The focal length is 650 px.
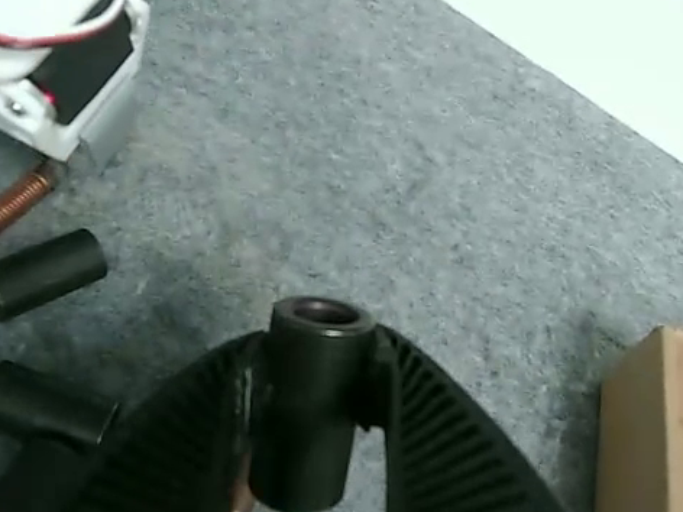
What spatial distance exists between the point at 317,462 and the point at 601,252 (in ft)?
0.784

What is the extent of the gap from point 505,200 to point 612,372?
9.9 cm

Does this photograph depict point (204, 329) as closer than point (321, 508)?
No

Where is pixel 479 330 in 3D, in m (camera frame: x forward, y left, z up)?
(0.255, -0.054, -0.029)

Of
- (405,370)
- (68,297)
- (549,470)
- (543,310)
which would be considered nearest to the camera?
(405,370)

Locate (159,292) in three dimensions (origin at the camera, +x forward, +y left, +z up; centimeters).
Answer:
(21.4, 5.9, -1.2)

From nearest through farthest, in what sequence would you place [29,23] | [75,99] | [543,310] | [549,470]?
[29,23] < [75,99] < [549,470] < [543,310]

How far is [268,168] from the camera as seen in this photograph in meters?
0.268

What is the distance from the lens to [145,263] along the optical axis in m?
0.219

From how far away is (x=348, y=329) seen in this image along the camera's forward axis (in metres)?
0.121

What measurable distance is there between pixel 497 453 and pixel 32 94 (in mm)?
136

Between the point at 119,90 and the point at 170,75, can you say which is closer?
the point at 119,90

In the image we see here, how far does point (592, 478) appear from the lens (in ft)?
0.759

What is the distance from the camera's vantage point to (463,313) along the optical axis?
0.258 m

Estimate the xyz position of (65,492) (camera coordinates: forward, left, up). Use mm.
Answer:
(79, 33, -28)

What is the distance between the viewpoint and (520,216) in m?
0.313

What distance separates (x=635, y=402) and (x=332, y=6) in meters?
0.266

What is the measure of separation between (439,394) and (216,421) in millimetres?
36

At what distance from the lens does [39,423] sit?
0.166m

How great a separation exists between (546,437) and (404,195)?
11.5cm

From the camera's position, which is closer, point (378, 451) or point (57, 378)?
point (57, 378)

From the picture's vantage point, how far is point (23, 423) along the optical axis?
0.165m

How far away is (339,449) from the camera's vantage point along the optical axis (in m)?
0.125
